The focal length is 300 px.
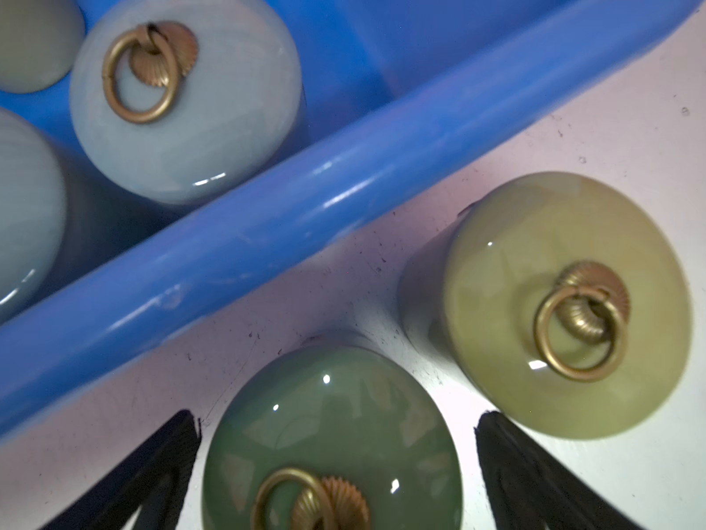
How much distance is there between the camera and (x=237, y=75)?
0.297ft

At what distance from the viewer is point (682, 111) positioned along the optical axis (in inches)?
8.11

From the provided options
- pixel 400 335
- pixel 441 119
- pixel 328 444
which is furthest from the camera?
pixel 400 335

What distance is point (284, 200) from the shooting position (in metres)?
0.058

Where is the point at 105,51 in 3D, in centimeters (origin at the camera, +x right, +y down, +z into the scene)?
(-8.3, -6.7, 9.3)

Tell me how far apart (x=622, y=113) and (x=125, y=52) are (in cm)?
27.5

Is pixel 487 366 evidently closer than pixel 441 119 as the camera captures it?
No

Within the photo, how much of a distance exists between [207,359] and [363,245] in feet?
0.372

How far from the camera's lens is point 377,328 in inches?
7.02

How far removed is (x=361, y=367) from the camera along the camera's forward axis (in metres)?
0.093

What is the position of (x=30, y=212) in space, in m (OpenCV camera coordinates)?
(-0.103, -0.016, 0.088)

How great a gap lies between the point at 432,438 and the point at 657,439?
0.573 ft

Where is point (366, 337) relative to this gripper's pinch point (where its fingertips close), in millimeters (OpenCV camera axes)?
(13, -9, 82)

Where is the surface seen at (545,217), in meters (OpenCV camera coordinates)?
(0.061, -0.014, 0.098)

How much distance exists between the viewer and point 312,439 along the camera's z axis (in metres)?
0.084

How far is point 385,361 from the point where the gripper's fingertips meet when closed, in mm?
25

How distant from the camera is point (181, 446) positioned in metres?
0.089

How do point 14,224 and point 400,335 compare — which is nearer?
point 14,224

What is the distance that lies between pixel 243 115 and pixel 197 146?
0.017m

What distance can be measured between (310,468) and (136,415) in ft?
0.475

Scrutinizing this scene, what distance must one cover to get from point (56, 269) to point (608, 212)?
0.180 meters

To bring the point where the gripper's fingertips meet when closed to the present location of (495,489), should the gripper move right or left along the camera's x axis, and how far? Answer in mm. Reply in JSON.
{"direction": "right", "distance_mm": 47}

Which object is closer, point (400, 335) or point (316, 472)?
point (316, 472)

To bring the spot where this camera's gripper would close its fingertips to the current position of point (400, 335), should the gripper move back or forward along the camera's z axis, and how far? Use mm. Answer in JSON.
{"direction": "forward", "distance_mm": 83}

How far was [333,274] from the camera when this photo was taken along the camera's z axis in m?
0.181

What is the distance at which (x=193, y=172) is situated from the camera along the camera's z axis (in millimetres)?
89

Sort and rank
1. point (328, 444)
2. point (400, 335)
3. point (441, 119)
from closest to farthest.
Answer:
point (441, 119) → point (328, 444) → point (400, 335)
